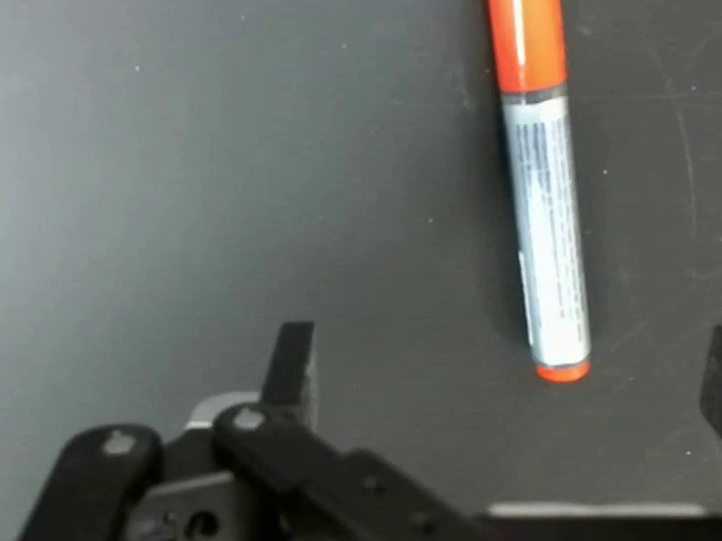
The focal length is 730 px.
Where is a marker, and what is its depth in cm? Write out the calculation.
Position in the image: (527, 31)
Endpoints: (511, 164), (572, 158)
Apparent size = √((572 - 511)² + (164 - 158)²) = 61 px
True size ≈ 1.7 cm
Distance = focal length · true size / apparent size = 730 · 1.7 / 61 = 20.3 cm
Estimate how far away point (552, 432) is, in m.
0.259
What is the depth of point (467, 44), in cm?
20.2
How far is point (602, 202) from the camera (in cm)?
22.7
